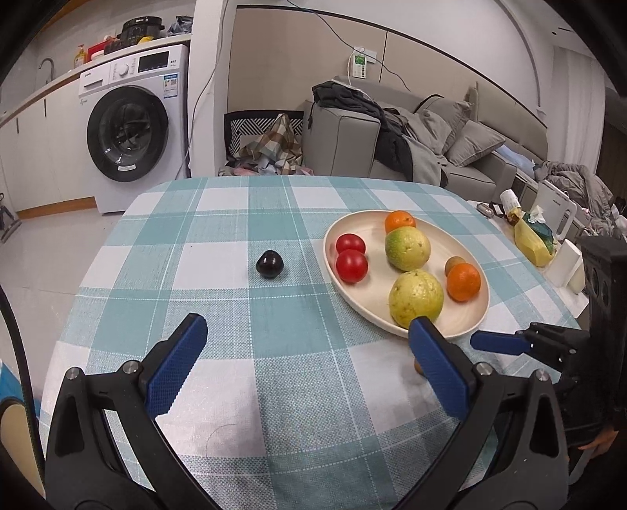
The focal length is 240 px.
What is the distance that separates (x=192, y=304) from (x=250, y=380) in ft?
0.331

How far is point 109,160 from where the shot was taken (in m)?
0.951

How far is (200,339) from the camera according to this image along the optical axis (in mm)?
99

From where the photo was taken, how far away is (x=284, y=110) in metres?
1.564

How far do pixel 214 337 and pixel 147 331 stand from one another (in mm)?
71

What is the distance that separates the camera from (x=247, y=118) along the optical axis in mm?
1563

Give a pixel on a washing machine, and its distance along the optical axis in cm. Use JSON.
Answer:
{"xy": [133, 130], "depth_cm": 92.0}

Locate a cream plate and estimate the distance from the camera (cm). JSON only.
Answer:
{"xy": [466, 318], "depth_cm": 22.4}

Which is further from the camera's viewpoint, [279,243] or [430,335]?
[279,243]

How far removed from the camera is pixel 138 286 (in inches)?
8.86

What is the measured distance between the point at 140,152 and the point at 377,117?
126.6 cm

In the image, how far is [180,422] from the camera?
0.129 m

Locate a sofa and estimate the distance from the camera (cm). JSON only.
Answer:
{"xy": [351, 141], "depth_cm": 102.7}

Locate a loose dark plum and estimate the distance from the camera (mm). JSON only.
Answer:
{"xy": [270, 264], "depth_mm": 255}

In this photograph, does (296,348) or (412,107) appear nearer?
(296,348)

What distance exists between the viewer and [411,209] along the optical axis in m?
0.456

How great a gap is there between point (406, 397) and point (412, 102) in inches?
79.34

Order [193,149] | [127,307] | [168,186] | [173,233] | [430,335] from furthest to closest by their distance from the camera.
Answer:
1. [193,149]
2. [168,186]
3. [173,233]
4. [127,307]
5. [430,335]

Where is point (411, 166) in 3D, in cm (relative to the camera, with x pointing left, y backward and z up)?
(-54.2, -112.9, 42.0)

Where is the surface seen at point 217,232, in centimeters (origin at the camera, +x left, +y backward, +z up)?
(12.7, -32.3, 2.2)

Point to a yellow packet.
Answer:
(533, 239)

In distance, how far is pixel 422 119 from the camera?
1.340 m
